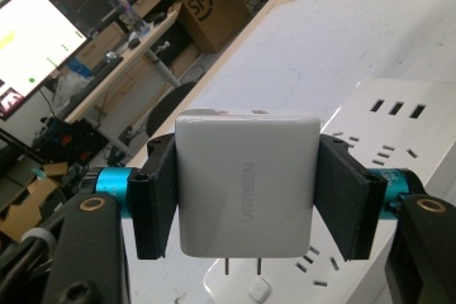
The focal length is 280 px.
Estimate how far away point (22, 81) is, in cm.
138.7
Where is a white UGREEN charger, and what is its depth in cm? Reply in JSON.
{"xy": [247, 150], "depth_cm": 7.9}
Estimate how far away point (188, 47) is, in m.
2.727
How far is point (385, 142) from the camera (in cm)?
18.5
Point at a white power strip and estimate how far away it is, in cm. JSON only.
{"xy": [411, 124], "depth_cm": 18.2}
